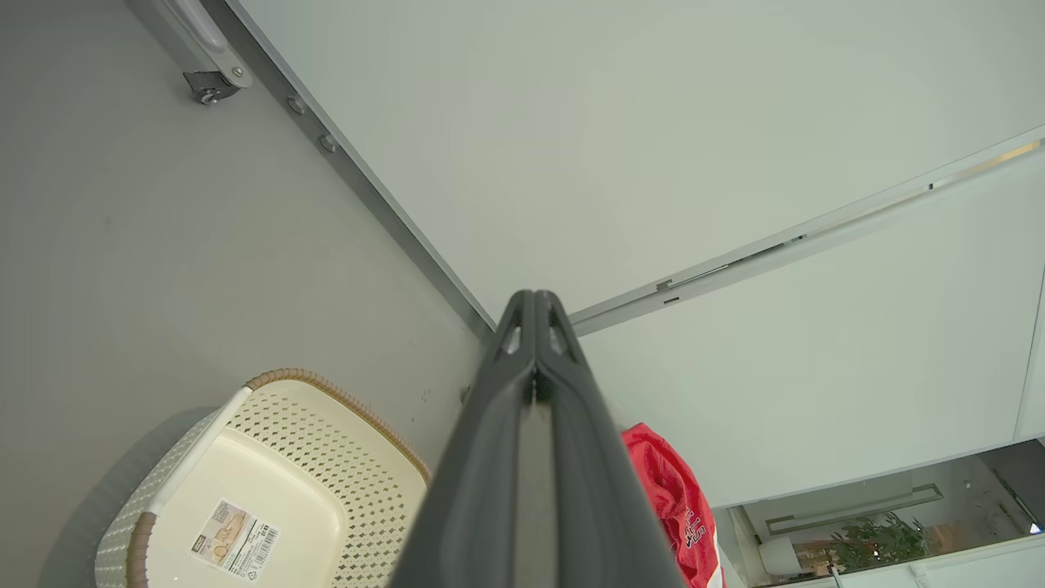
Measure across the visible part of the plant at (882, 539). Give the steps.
Real size ≈ 83.0 cm
Opposite edges: (833, 550), (921, 531)
Size in pixels = √((921 − 833)² + (550 − 531)²) = 90 px
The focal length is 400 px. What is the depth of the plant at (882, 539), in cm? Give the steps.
Distance from the camera = focal length × real size ÷ size in pixels = 400 × 83.0 ÷ 90 = 368.9 cm
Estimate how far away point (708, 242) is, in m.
0.823
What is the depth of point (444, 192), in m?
0.805
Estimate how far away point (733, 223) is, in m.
0.795
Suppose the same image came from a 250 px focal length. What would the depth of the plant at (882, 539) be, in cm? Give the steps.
Distance from the camera = focal length × real size ÷ size in pixels = 250 × 83.0 ÷ 90 = 230.6 cm
